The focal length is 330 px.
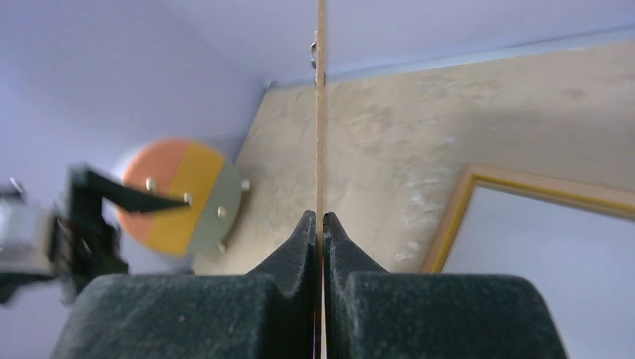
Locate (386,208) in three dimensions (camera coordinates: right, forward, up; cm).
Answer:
(9.9, 51.6, -3.7)

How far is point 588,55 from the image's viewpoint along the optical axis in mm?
410

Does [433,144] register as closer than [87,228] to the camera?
No

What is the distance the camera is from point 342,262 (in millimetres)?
86

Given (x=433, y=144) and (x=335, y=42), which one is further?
(x=335, y=42)

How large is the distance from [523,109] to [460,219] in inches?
6.80

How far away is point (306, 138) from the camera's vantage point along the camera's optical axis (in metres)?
0.711

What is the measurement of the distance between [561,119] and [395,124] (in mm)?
240

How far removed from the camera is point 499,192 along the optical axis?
414 millimetres

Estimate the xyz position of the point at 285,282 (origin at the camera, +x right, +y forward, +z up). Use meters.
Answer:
(-0.008, 0.073, -0.022)

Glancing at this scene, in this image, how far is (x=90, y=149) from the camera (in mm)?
664

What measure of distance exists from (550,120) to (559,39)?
0.128 metres

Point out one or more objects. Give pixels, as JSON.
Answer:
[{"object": "board", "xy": [320, 112]}]

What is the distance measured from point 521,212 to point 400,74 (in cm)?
33.8

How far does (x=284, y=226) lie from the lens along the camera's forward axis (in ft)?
2.130

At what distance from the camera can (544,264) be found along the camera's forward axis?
0.357m

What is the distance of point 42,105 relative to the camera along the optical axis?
60.2cm

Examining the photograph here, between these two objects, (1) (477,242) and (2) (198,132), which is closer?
(1) (477,242)
